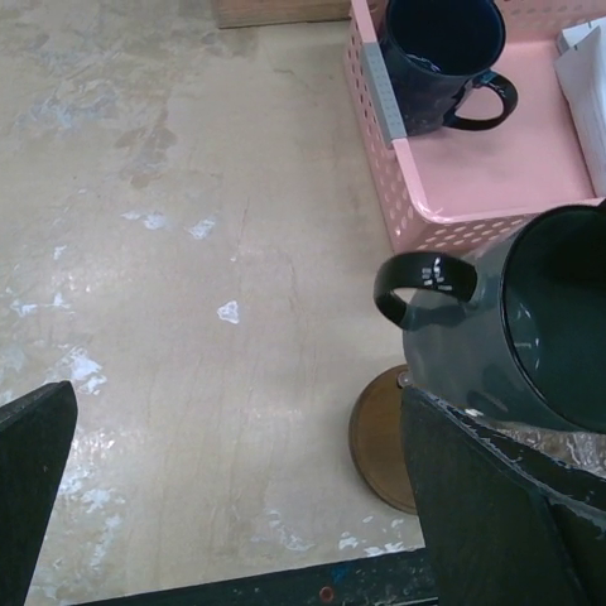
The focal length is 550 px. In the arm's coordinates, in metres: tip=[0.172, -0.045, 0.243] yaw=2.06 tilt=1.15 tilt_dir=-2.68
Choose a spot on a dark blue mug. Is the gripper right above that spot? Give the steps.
Dark blue mug: at (443, 34)
Where the gripper would land: (222, 446)
Offset right in the image ≈ 0.167 m
Offset up in the image ≈ 0.321 m
Image right, in the arm's axes = (cos(yaw), sin(yaw)) = (cos(2.06), sin(2.06)) = (-0.470, 0.883)
Image up, in the arm's axes = (-sin(yaw), cos(yaw)) = (-0.883, -0.470)
Move = offset right × image right + offset up × image up = 0.167 × (-0.470, 0.883) + 0.321 × (-0.883, -0.470) = (-0.362, -0.003) m
New position = tip + move = (0.172, -0.045) + (-0.362, -0.003) = (-0.190, -0.048) m
Distance to move = √((-0.362)² + (-0.003)²) = 0.362 m
Lined up (within 0.02 m)? 0.362 ≥ 0.02, so no
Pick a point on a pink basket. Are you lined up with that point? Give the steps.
Pink basket: at (466, 183)
Where the gripper would land: (222, 446)
Offset right in the image ≈ 0.195 m
Offset up in the image ≈ 0.215 m
Image right, in the arm's axes = (cos(yaw), sin(yaw)) = (cos(2.06), sin(2.06)) = (-0.470, 0.883)
Image up, in the arm's axes = (-sin(yaw), cos(yaw)) = (-0.883, -0.470)
Move = offset right × image right + offset up × image up = 0.195 × (-0.470, 0.883) + 0.215 × (-0.883, -0.470) = (-0.281, 0.071) m
New position = tip + move = (0.172, -0.045) + (-0.281, 0.071) = (-0.109, 0.026) m
Distance to move = √((-0.281)² + 0.071²) = 0.290 m
Lined up (within 0.02 m)? 0.290 ≥ 0.02, so no
